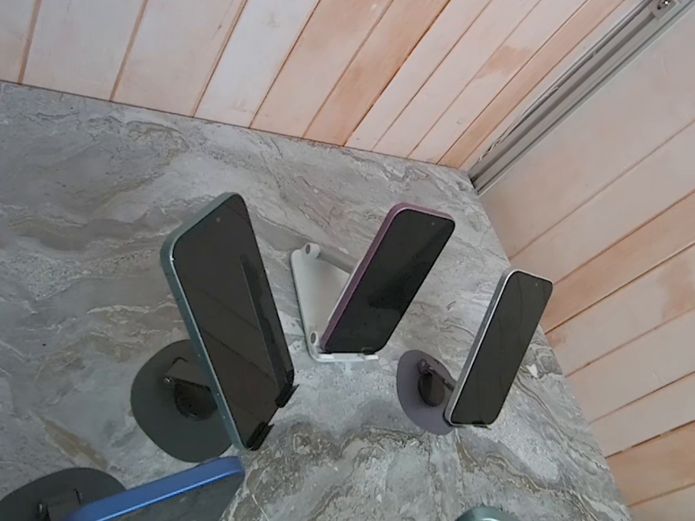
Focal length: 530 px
If the camera focused exactly on the dark-edged phone at x=416, y=231, would the blue-edged phone at x=168, y=511 be blurred because it lies in front of the focus or behind the focus? Format: JSON

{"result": "in front of the focus"}

If a flashlight at the blue-edged phone at x=168, y=511 were aimed straight at the dark-edged phone at x=416, y=231, which way across the photo would its beam point, right or left? Format: JSON

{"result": "right"}

If y coordinates were measured upward from the bottom edge of the photo, which of the dark-edged phone at x=416, y=231 or the blue-edged phone at x=168, y=511 would have the smaller y? Format: JSON

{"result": "the blue-edged phone"}

If a depth map placed the blue-edged phone at x=168, y=511 at the distance where the dark-edged phone at x=416, y=231 really is, would the mapped distance for the blue-edged phone at x=168, y=511 be too high or too low? Format: JSON

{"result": "too high"}

The arm sets a ruler down so it separates the blue-edged phone at x=168, y=511 from the dark-edged phone at x=416, y=231. Which side of the ruler is the dark-edged phone at x=416, y=231 on in the image, right or left? Format: JSON

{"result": "right"}

